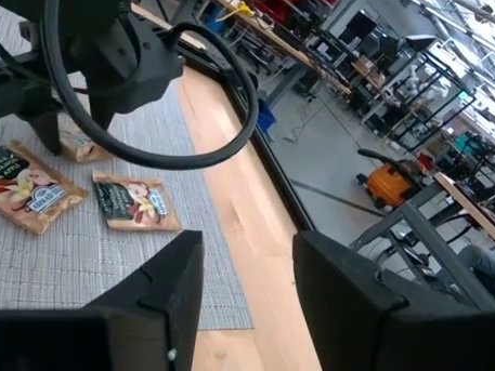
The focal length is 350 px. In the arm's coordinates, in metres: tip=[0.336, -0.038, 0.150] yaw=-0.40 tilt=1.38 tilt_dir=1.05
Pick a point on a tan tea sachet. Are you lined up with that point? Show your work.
Tan tea sachet: at (7, 176)
Where the gripper would land if lowered vertically: below the picture
Offset right in the picture ≈ -0.101 m
Offset up in the picture ≈ 0.132 m
Picture right, in the arm's axes = (cos(yaw), sin(yaw)) = (cos(-0.40), sin(-0.40)) = (0.921, -0.389)
Picture up, in the arm's axes = (-sin(yaw), cos(yaw)) = (0.389, 0.921)
Move = offset right × picture right + offset up × picture up = -0.101 × (0.921, -0.389) + 0.132 × (0.389, 0.921) = (-0.042, 0.161) m
Target = tip + move = (0.336, -0.038) + (-0.042, 0.161) = (0.294, 0.123) m
Length of the move = √((-0.042)² + 0.161²) = 0.166 m
Lined up (within 0.02 m)? 0.166 ≥ 0.02, so no
